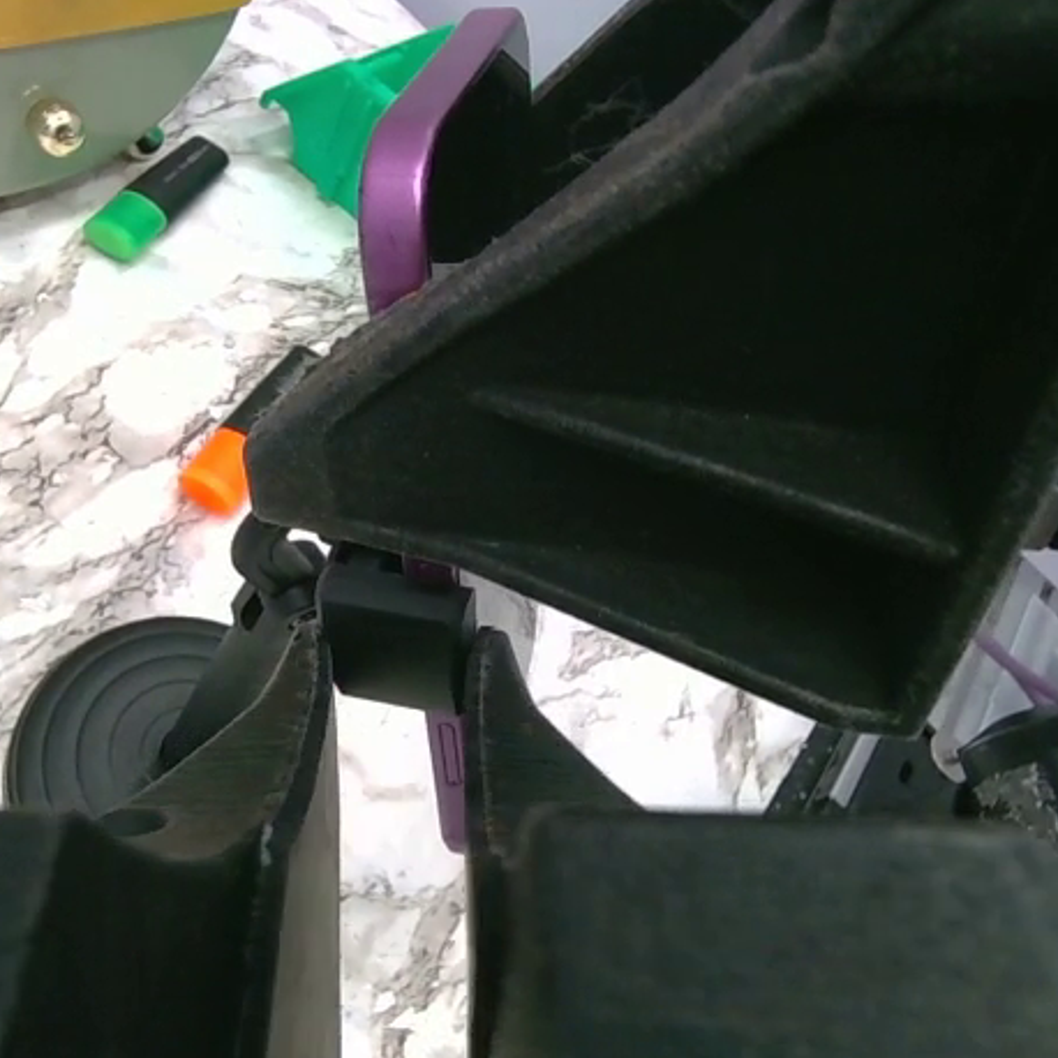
Regarding the picture, is the orange highlighter seen at (211, 479) down or up from the green highlighter seen at (155, 199)? Return JSON.

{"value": "down"}

Should the green highlighter seen at (155, 199) be slid right or left to be centred horizontally, assuming the camera doesn't move? Return JSON.

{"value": "right"}

Is the green highlighter seen at (155, 199) more than 11 mm wide from edge to edge? Return JSON.

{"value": true}

hey, quick one: which side does the orange highlighter seen at (211, 479) need to scoot toward to be centred horizontally in the picture? Return JSON.

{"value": "right"}

